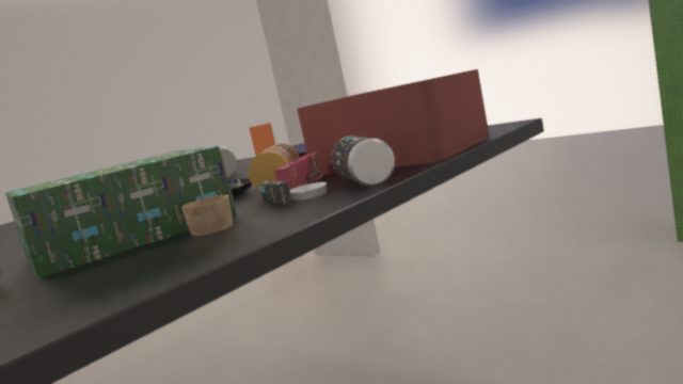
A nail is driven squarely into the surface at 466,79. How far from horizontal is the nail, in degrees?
0
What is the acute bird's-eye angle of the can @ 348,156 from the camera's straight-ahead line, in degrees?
11
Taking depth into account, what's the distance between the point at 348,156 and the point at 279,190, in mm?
109
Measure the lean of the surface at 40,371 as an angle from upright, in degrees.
0
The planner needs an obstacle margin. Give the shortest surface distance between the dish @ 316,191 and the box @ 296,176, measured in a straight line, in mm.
15
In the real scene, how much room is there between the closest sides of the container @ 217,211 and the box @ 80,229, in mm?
7
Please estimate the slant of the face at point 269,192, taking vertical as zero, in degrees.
0
